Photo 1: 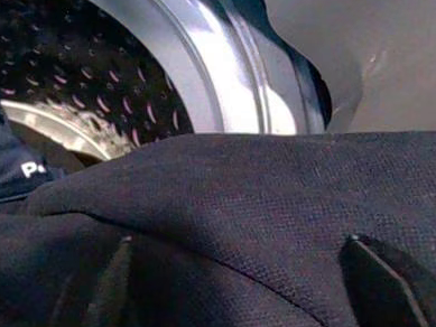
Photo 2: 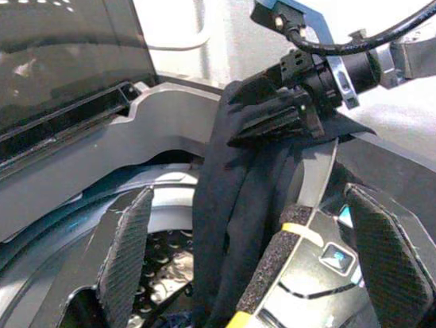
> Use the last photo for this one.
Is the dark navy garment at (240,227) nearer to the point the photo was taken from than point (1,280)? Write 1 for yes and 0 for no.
1
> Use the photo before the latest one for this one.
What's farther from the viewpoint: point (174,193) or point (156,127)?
Point (156,127) is deeper.
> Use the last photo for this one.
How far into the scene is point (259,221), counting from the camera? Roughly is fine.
Its depth is about 30 cm.
